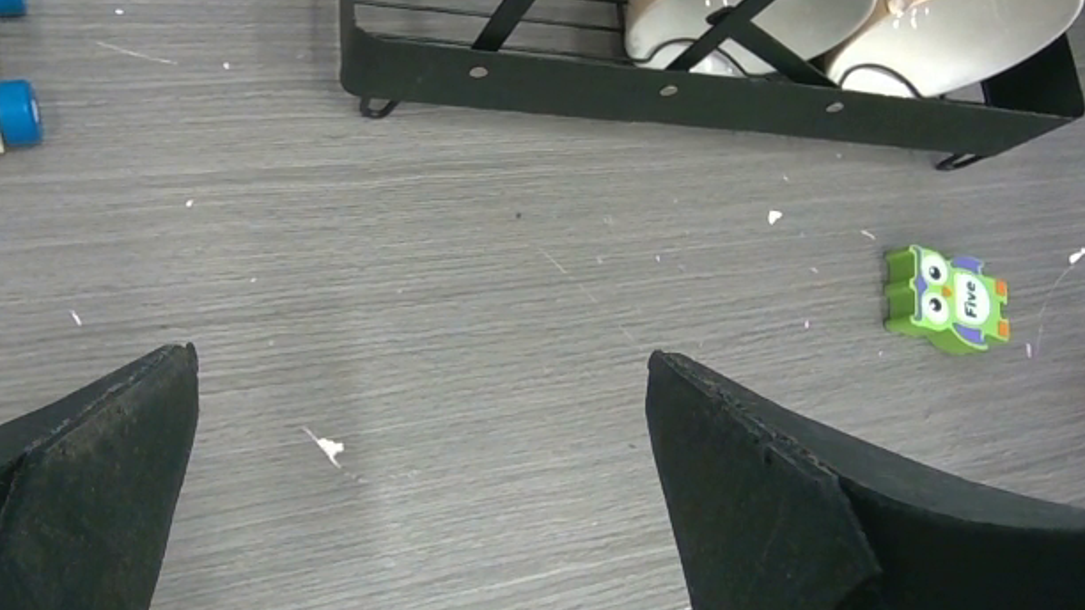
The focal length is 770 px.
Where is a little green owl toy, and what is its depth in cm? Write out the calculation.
Position in the image: (947, 302)
Edge pixels: (885, 288), (1004, 315)
Size in the image = sqrt((1004 - 885)^2 + (315 - 288)^2) = 122 px
True size: about 7.0 cm
Distance = focal length * true size / size in the image = 770 * 7.0 / 122 = 44.2 cm
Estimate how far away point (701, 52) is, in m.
0.34
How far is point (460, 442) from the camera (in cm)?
35.3
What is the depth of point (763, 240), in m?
0.43
